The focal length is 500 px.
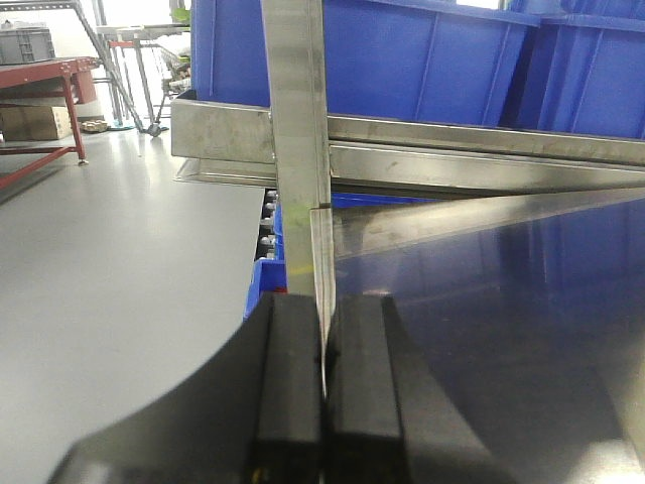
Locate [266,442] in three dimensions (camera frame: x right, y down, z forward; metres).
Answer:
(-0.006, 0.031, 0.069)

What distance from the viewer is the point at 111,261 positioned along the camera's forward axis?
204.8 cm

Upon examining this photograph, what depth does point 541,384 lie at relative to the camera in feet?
0.972

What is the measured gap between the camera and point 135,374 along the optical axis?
1.375 meters

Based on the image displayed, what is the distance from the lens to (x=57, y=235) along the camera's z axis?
2344mm

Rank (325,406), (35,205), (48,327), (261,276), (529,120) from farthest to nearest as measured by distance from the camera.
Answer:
(35,205) > (48,327) > (261,276) > (529,120) > (325,406)

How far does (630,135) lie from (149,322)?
4.618 ft

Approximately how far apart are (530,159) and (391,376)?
0.599 m

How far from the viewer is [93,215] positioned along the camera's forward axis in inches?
101.45

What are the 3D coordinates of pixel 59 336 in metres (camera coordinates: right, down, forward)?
(-0.774, 0.359, 1.558)

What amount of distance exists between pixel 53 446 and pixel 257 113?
99.8 cm

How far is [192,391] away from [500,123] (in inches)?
30.33

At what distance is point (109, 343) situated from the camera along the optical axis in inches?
59.55

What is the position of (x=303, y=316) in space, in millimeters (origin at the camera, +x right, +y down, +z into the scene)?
(-1, 20, 105)

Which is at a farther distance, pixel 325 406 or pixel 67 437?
pixel 67 437

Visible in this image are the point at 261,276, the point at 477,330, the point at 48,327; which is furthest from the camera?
the point at 48,327

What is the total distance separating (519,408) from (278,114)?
15.23 inches

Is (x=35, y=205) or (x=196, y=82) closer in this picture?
(x=196, y=82)

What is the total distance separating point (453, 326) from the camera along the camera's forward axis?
353 millimetres

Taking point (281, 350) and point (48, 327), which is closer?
point (281, 350)

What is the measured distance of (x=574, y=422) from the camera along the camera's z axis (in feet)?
0.885

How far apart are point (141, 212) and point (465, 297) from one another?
2395 millimetres

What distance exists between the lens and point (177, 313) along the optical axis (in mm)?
1653
